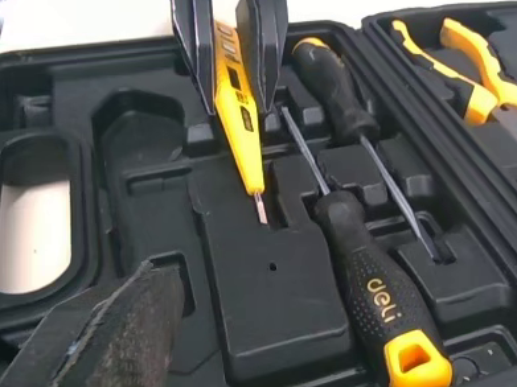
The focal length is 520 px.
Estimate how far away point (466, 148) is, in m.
0.22
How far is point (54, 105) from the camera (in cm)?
23.6
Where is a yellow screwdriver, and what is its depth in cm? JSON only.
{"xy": [234, 101], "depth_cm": 22.5}
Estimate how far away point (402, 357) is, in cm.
15.7
